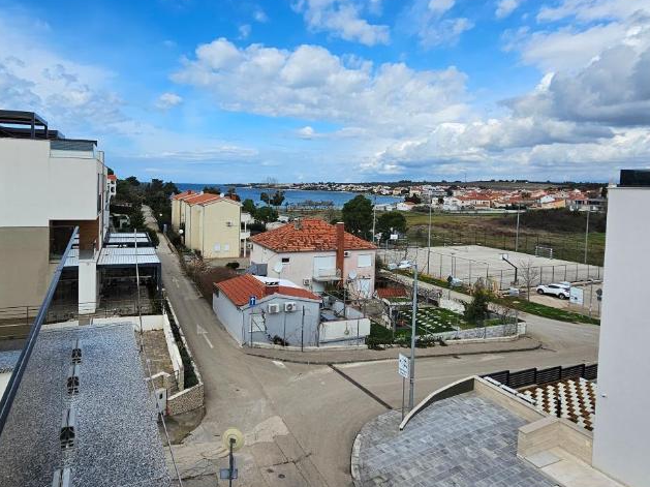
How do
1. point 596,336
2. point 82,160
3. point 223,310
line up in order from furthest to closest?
point 596,336, point 223,310, point 82,160

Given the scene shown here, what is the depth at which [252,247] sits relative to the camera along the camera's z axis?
93.4 feet

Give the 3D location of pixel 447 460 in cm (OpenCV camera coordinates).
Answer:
(271, 489, 1102)

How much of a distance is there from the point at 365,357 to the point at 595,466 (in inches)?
338

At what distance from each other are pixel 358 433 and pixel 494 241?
5518 centimetres

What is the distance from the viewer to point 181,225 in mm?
43368

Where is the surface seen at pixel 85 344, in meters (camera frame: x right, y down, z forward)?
(-3.95, 1.66, 7.10)

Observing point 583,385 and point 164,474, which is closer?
point 164,474

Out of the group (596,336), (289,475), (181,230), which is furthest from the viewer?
(181,230)

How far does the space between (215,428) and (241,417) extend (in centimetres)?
90

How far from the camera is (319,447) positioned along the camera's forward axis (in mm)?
11761

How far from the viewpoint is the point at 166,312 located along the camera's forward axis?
19.5 metres

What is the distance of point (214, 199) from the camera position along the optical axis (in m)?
34.0

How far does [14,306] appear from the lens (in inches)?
392

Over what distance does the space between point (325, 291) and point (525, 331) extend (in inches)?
410

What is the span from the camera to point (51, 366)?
5161mm

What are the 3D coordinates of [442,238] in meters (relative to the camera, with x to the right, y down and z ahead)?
(15.28, -0.88, 61.19)

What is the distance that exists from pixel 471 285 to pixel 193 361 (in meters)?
23.3

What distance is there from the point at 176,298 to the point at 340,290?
30.9 ft

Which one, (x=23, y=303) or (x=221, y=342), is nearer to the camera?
(x=23, y=303)

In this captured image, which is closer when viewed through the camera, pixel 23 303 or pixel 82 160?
pixel 23 303

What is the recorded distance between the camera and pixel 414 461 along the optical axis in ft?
36.0

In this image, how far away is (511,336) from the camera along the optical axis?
23.3 meters
